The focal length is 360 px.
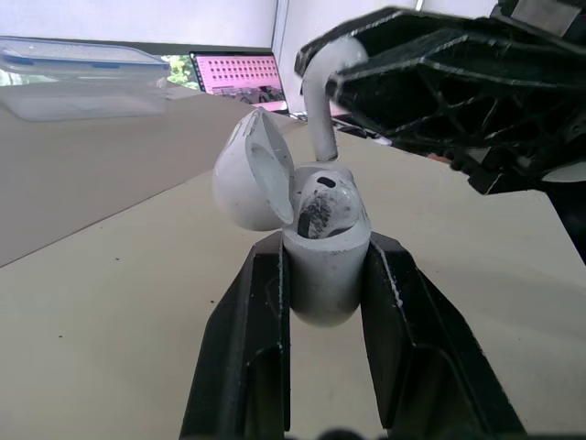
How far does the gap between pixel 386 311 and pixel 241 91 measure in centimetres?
103.5

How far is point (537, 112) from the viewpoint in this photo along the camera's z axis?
84mm

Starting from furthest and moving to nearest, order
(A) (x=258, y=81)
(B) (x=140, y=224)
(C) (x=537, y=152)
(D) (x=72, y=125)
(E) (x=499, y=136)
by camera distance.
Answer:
1. (A) (x=258, y=81)
2. (D) (x=72, y=125)
3. (B) (x=140, y=224)
4. (C) (x=537, y=152)
5. (E) (x=499, y=136)

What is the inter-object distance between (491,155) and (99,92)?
0.46 m

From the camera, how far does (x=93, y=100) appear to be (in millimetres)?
439

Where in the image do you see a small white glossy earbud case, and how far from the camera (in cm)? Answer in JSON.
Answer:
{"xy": [325, 265], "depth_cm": 7.4}

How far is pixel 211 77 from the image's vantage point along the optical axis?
0.95m

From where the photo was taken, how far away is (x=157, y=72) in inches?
19.10

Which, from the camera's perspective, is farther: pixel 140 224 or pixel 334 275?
pixel 140 224

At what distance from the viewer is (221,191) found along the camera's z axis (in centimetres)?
7.2

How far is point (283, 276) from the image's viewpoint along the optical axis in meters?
0.07

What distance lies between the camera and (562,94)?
0.269 ft

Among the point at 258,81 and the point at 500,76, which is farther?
the point at 258,81

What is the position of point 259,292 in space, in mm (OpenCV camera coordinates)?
(-6, 13, 66)

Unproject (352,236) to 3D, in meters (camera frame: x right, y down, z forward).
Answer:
(0.012, 0.004, 0.075)

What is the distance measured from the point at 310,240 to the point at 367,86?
1.26 inches

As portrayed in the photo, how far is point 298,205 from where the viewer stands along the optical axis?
0.08 meters
